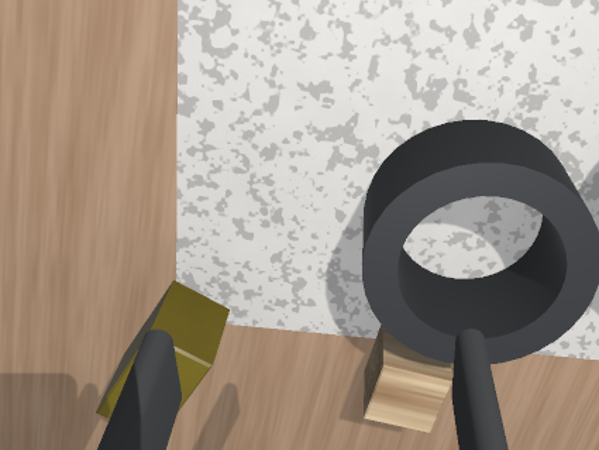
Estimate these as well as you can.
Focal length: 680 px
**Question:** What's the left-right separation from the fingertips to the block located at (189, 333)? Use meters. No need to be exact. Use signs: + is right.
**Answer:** -0.08

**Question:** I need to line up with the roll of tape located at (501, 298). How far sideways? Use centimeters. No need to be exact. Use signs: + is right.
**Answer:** +8

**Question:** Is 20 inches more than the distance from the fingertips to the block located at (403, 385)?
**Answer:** yes

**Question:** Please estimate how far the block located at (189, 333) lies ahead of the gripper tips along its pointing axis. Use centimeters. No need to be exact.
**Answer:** 16

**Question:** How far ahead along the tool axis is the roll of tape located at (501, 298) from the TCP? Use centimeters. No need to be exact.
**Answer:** 17

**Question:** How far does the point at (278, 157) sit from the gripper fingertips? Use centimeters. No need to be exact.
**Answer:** 21

